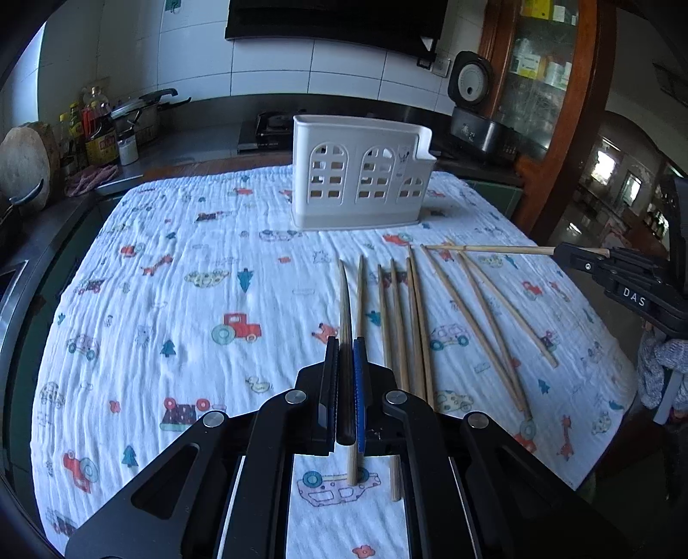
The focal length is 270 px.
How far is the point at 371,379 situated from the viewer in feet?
0.28

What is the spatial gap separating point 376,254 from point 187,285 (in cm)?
22.4

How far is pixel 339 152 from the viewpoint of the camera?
0.29 m

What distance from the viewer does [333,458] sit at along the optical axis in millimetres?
156

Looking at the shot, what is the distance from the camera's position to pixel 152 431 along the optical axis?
13.7cm

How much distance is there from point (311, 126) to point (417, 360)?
0.26m

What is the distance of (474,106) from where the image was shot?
3.267 ft

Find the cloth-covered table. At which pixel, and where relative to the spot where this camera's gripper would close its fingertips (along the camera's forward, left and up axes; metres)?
(172, 301), offset (0.101, 0.180, 0.011)

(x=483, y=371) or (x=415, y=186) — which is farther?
(x=415, y=186)

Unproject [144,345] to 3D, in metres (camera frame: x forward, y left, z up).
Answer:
(0.188, 0.189, -0.063)

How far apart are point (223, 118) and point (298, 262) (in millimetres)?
974

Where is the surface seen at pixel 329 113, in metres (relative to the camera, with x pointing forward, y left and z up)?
(1.005, 0.079, 0.724)

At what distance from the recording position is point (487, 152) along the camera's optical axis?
88.9cm

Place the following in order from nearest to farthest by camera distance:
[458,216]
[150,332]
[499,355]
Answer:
[150,332] < [499,355] < [458,216]

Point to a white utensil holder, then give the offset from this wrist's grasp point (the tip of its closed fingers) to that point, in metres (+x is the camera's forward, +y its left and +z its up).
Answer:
(361, 176), offset (0.183, -0.018, 0.161)

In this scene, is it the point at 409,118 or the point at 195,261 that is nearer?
the point at 195,261

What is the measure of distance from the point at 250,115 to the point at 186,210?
80.3 centimetres

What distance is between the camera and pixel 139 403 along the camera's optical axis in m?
0.15

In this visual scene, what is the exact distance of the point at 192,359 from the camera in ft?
0.63

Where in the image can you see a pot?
[129, 116]
